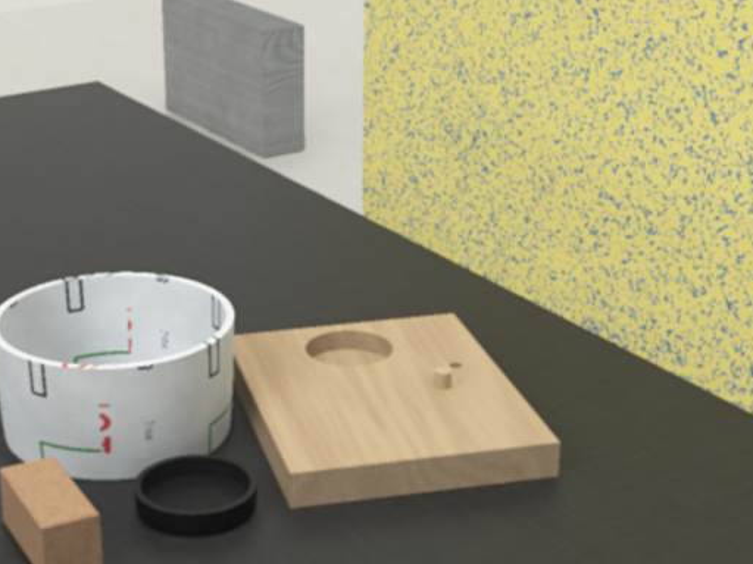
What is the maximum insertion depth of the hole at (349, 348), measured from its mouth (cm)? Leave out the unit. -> 1.0
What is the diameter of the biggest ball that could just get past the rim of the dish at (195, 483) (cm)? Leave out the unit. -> 4.5
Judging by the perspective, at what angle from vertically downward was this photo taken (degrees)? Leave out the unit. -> 68
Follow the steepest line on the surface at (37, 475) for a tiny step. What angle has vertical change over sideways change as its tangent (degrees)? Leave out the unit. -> 0
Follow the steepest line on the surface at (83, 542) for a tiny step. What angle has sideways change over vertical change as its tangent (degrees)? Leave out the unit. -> 0
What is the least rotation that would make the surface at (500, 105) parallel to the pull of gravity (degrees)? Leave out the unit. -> 0
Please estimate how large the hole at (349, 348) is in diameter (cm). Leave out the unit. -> 4.1
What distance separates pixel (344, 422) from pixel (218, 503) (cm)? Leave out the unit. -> 7.1
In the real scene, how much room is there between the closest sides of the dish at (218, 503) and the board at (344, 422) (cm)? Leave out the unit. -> 1.2
